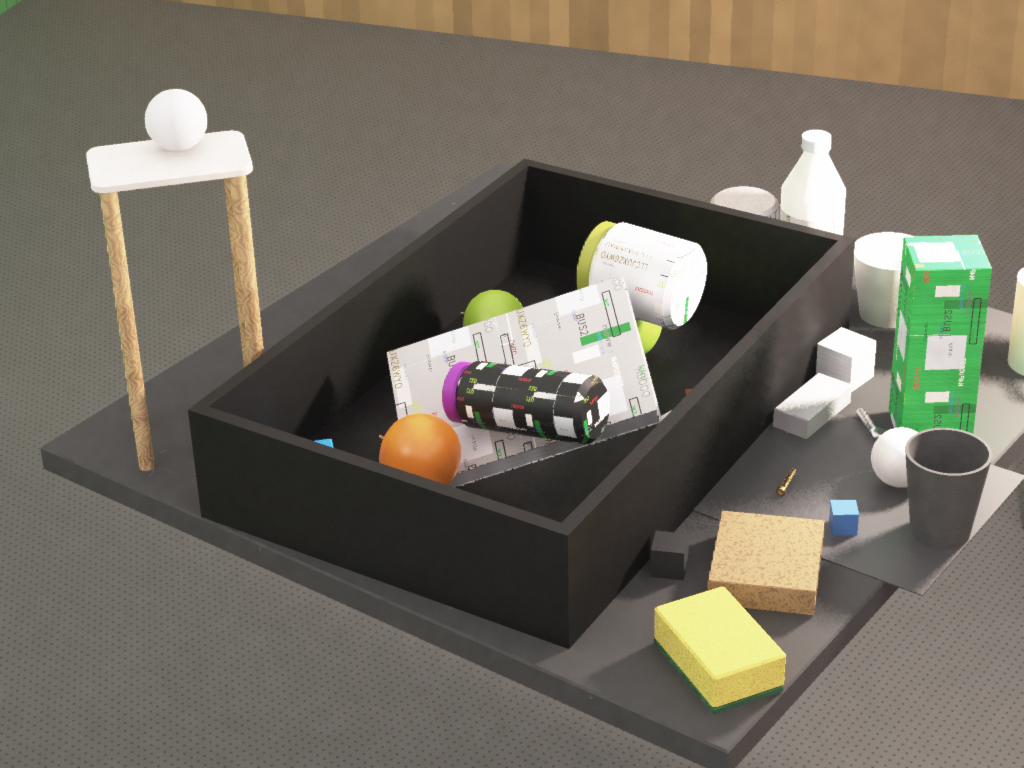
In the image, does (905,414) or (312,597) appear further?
(312,597)

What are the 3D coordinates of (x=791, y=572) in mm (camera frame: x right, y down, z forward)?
(245, 165, 1812)

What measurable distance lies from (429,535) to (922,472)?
441 mm

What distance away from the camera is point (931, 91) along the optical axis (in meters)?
4.846

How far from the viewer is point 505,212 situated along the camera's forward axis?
228.9 cm

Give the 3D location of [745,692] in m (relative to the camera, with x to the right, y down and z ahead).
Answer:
(0.192, 0.253, 1.699)

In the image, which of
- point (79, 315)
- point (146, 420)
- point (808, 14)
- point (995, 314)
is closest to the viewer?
point (146, 420)

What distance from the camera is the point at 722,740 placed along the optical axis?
1.670 meters

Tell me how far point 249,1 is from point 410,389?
3.555 metres

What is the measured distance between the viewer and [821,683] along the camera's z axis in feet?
10.006

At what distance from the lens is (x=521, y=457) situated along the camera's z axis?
1.940 metres

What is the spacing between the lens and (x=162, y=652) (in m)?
3.147

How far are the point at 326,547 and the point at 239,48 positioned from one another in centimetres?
347.2

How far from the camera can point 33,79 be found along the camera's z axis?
503.2 cm

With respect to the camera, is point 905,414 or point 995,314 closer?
point 905,414

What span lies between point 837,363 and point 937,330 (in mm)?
171

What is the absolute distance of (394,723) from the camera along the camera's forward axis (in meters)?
2.997
